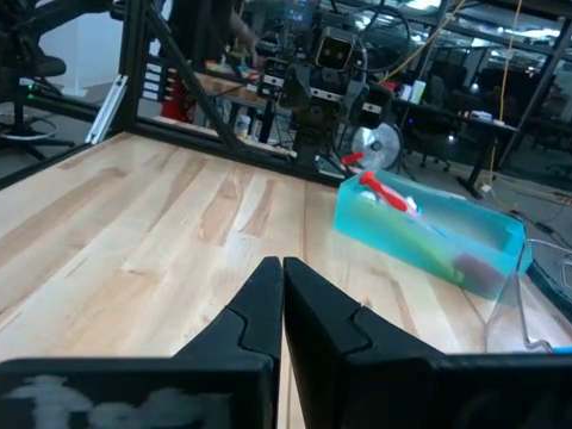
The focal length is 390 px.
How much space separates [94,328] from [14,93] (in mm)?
695

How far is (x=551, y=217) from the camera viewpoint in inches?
167.32

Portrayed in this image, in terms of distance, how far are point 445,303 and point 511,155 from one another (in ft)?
15.74

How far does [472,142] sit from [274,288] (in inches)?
195.04

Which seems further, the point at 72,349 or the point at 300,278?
the point at 72,349

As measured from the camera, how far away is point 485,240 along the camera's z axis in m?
0.66

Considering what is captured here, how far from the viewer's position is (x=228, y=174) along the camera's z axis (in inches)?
26.91

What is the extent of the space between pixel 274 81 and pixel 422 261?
32.8 cm

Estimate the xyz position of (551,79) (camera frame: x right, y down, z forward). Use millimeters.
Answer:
(2776, -1423, 4289)

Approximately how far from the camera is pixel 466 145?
4.53 m

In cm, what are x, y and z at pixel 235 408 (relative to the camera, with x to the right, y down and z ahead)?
(-0.5, 1.7, 3.4)

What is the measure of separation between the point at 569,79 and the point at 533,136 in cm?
63.5

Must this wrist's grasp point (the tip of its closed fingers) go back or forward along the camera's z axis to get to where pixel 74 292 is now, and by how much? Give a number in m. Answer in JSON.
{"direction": "forward", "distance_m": 0.211}

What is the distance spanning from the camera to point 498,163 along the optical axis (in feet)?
15.16

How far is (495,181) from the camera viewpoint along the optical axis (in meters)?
4.69

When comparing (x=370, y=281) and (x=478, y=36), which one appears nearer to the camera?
(x=370, y=281)

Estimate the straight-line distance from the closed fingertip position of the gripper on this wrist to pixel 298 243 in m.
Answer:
0.41

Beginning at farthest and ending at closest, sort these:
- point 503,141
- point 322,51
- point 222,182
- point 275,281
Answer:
point 503,141, point 222,182, point 322,51, point 275,281

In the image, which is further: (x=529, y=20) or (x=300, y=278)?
(x=529, y=20)

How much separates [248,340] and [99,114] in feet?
2.42

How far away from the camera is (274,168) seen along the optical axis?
76.7cm

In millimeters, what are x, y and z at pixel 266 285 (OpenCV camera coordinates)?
(-5, 16, 86)

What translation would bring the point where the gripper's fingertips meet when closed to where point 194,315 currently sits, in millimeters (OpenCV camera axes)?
(-83, 71, 230)

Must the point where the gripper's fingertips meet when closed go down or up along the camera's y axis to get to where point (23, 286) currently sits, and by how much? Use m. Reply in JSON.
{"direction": "down", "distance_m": 0.043}

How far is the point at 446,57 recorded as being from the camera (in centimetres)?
415.6

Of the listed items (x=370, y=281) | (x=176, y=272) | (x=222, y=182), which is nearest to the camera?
(x=176, y=272)

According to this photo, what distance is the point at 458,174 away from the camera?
467.5 cm
